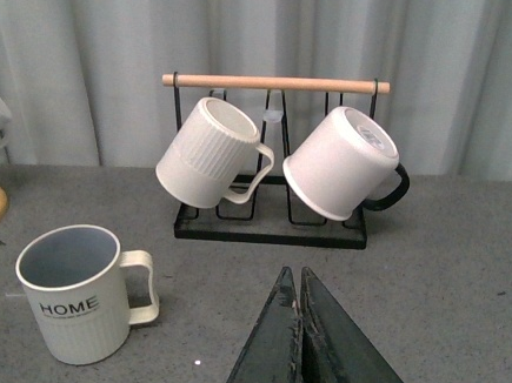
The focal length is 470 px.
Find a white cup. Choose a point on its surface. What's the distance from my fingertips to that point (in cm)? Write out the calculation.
Where the fingertips would meet: at (282, 278), depth ~ 10.0 cm
White cup: at (347, 155), depth ~ 45.2 cm
Forward = object depth - fingertip depth = 45.2 - 10.0 = 35.2 cm
Right of the fingertips ~ 9.1 cm
Down from the fingertips ~ -4.0 cm
Distance = sqrt(forward**2 + right**2 + down**2) = sqrt(35.2**2 + 9.1**2 + (-4.0)**2) = 36.6 cm
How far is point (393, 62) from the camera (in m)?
0.649
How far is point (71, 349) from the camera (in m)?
0.393
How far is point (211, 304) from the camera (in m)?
0.469
